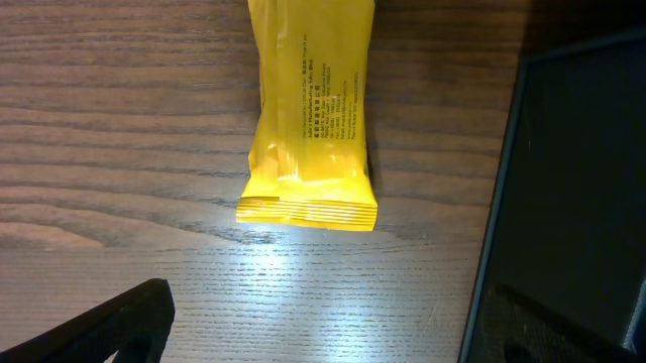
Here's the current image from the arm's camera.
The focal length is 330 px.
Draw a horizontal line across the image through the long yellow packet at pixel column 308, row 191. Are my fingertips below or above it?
In the image, the fingertips are below the long yellow packet at pixel column 308, row 191.
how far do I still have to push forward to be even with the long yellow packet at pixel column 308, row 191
Something like 5.8 cm.
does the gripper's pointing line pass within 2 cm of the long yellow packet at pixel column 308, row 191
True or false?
true
